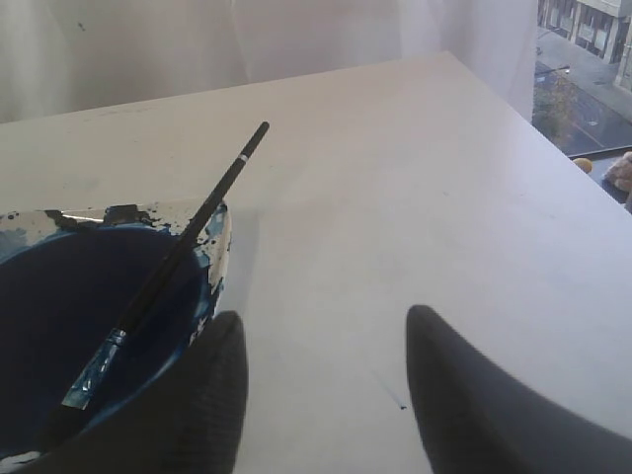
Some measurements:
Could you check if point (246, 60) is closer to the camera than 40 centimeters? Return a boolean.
false
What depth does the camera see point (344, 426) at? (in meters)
0.265 meters
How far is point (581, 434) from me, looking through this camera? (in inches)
2.6 inches
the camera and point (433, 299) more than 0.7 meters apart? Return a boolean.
false
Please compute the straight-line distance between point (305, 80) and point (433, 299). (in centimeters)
44.6 centimeters
